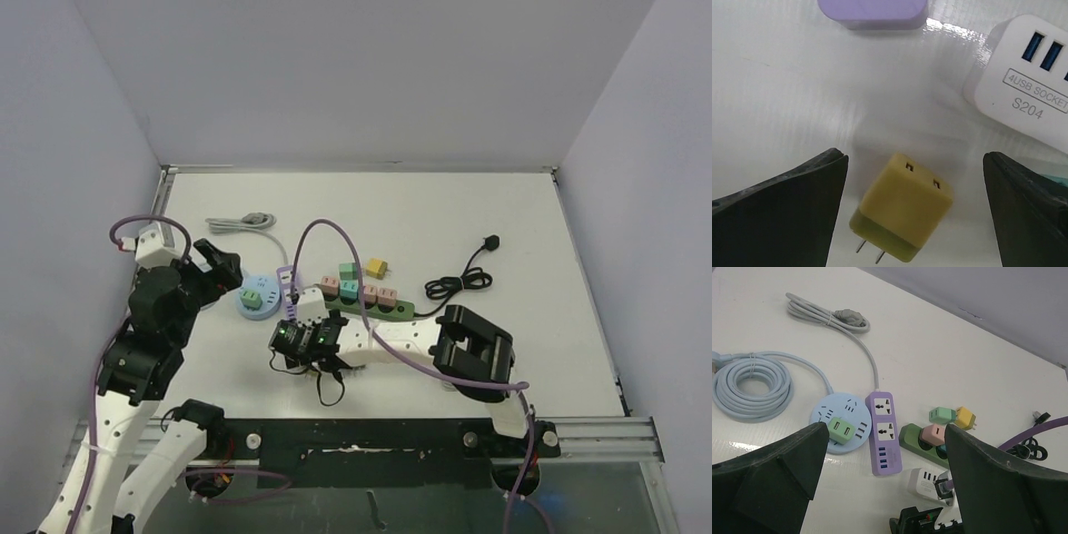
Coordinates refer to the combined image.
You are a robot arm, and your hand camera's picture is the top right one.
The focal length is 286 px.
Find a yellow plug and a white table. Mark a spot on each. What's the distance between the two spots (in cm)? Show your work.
Yellow plug: at (900, 215), depth ~ 14.7 cm
White table: at (762, 95), depth ~ 16.4 cm
Gap in the image plane ~ 10.3 cm
Depth gap = 16.4 - 14.7 = 1.7 cm
Total distance = sqrt(gap in the image plane**2 + depth gap**2) = sqrt(10.3**2 + 1.7**2) = 10.4 cm
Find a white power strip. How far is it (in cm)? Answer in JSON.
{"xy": [1067, 102], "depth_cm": 12.9}
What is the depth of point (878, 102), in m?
0.162
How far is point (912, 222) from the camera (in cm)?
14.8
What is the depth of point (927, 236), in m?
0.149
